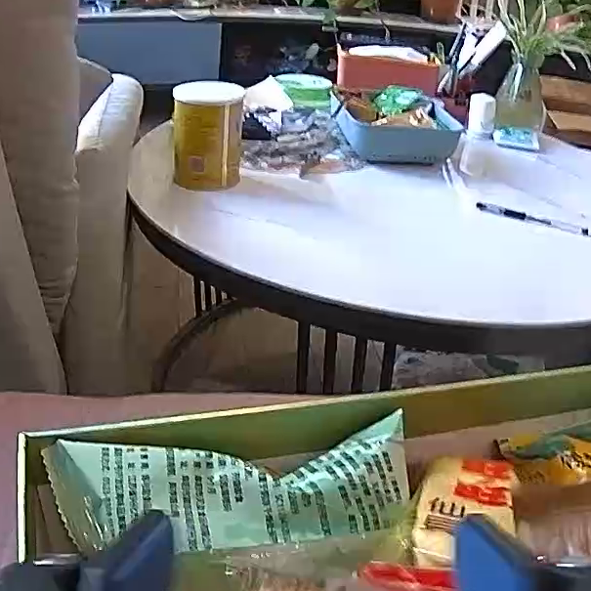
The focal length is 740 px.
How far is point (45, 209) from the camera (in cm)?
52.4
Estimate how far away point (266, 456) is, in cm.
25.7
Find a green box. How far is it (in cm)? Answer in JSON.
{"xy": [297, 428], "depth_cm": 25.9}
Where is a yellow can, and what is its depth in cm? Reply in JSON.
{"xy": [210, 110], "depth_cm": 80.7}
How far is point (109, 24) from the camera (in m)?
1.99
